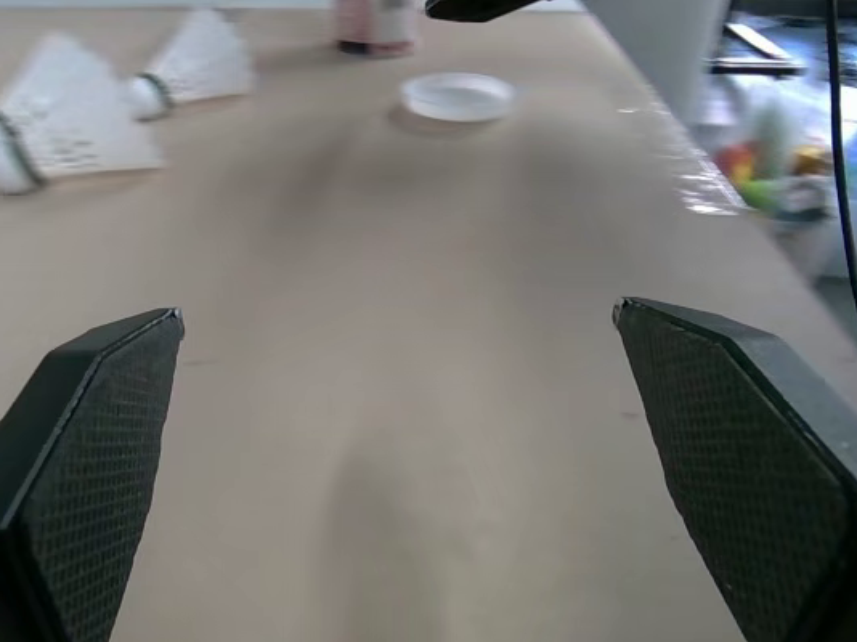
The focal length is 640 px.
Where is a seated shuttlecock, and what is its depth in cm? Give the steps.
Position in the image: (207, 63)
Edge pixels: (140, 74), (244, 46)
Span in pixels = √((244 - 140)² + (74 - 46)²) = 108 px
Actual span ≈ 7.3 cm
Depth = focal length × actual span / span in pixels = 640 × 7.3 / 108 = 43.3 cm
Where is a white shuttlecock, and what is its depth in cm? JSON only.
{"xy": [61, 121], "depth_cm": 32.7}
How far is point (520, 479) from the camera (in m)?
0.164
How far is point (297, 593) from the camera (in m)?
0.139
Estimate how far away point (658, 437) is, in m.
0.090
